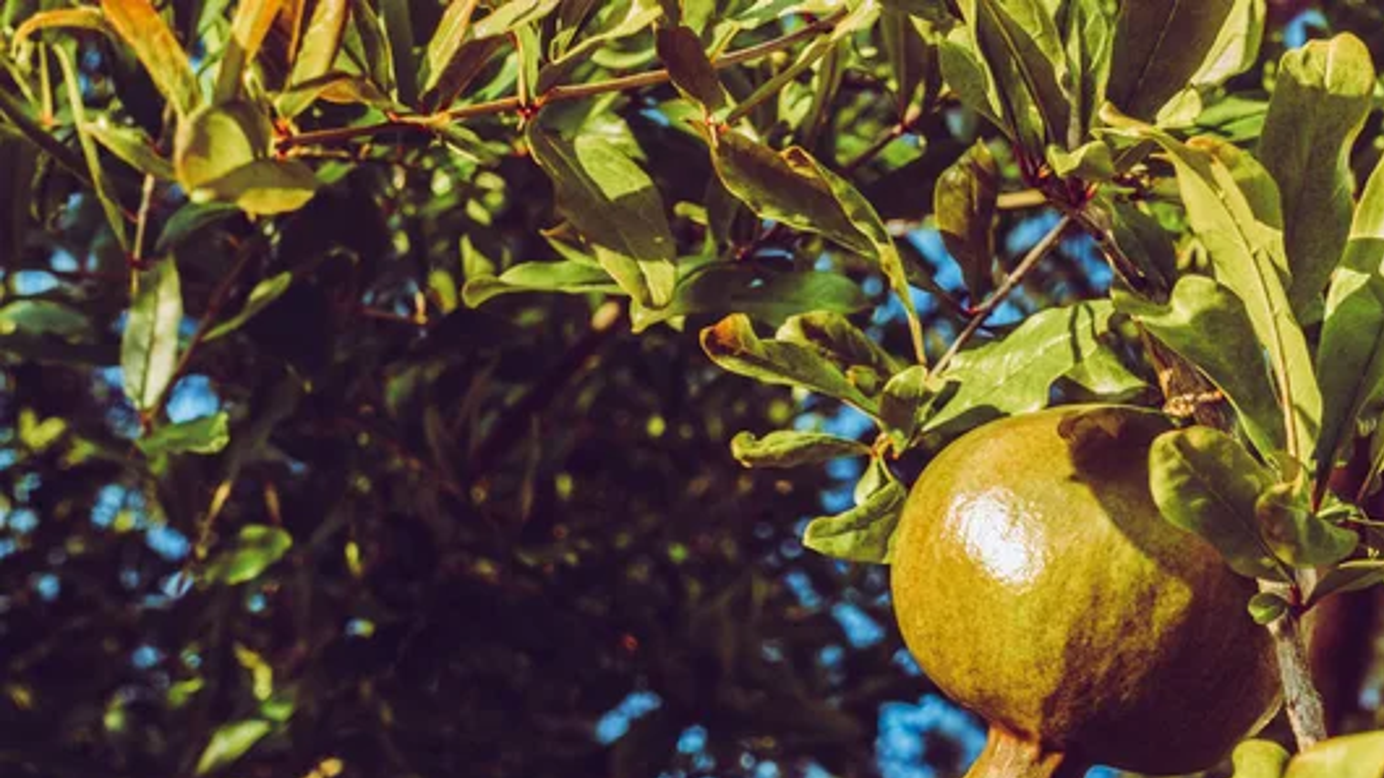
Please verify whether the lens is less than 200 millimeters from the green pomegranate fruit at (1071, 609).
no

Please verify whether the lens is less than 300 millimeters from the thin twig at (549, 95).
no

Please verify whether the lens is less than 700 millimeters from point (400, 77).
yes

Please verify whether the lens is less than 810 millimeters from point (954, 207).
yes

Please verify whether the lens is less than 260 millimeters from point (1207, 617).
no

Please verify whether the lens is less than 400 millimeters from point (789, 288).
no

